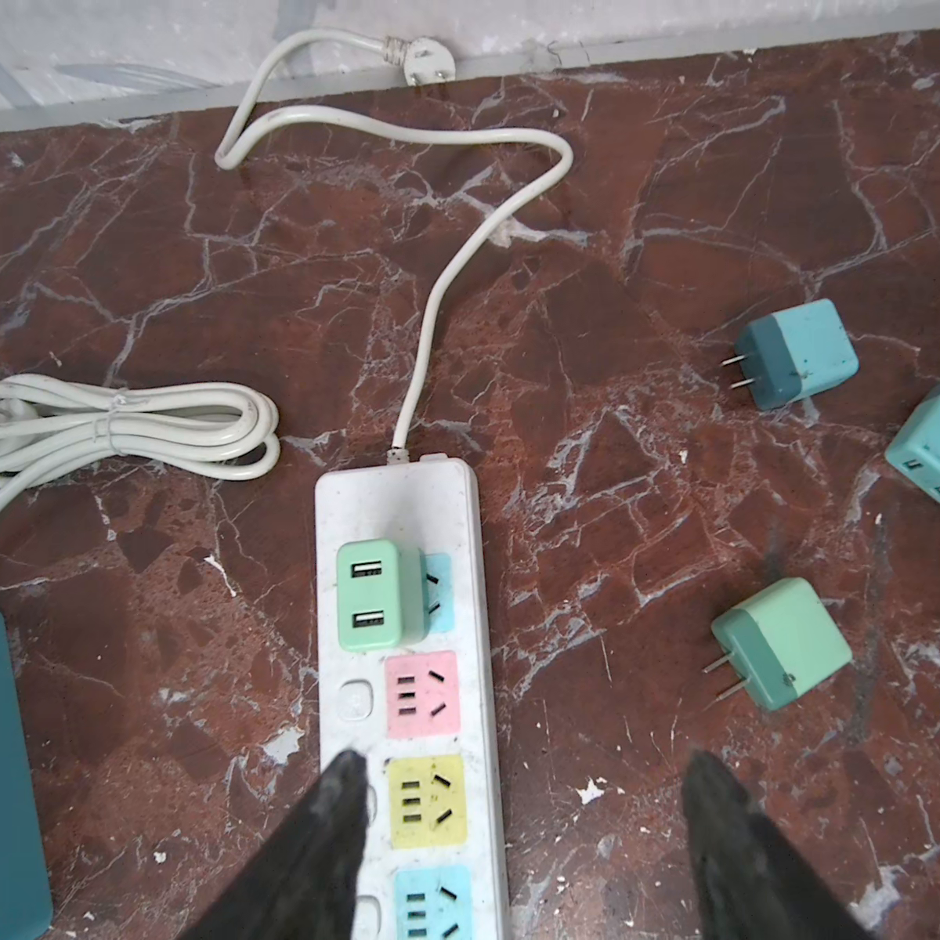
[request] If you numbered the white power strip and the green plug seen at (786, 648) from left to right, which would get number 1: the white power strip or the green plug?
[reply] the white power strip
[request] Would nudging the green plug a little to the left in the camera's view make the gap between the green plug and the gripper larger or smaller?
[reply] smaller
[request] Cutting away the image from the top down, is the green plug gone before the white power strip?
[reply] yes
[request] If each object's y is its pixel distance from the top edge of the image, which is nearer zero, the green plug or the white power strip?
[reply] the green plug
